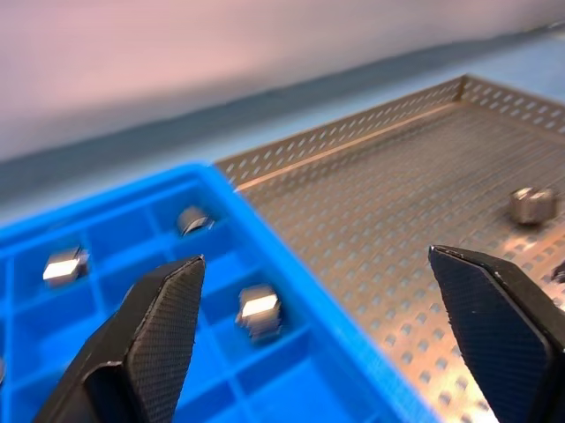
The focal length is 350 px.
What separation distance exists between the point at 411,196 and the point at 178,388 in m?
0.325

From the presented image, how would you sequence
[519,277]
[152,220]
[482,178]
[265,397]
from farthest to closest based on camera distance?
[482,178], [152,220], [265,397], [519,277]

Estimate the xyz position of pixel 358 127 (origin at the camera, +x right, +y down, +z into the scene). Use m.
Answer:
(0.097, -0.111, 0.443)

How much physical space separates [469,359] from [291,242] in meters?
0.233

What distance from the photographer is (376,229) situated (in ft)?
1.071

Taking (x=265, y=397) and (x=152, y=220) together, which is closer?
(x=265, y=397)

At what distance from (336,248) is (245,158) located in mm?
142

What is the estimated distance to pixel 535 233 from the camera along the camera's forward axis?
312mm

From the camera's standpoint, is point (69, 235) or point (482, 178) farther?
point (482, 178)

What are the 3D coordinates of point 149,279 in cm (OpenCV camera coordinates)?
(-3.1, 1.5, 8.2)

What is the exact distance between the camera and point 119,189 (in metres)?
0.269

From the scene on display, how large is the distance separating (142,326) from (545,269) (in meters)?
0.324

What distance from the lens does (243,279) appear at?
236 millimetres

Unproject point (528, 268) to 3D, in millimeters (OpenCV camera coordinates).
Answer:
(202, 44, 285)

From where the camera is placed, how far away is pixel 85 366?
5.9cm

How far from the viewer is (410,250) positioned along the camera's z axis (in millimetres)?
303

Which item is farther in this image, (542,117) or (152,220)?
(542,117)

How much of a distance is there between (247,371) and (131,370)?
0.474 ft

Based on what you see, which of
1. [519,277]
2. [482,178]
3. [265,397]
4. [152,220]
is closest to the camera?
[519,277]

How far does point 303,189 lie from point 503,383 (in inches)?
12.25

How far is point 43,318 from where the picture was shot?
225mm

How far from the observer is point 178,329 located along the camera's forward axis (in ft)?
0.273

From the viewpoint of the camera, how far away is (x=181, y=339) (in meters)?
0.085
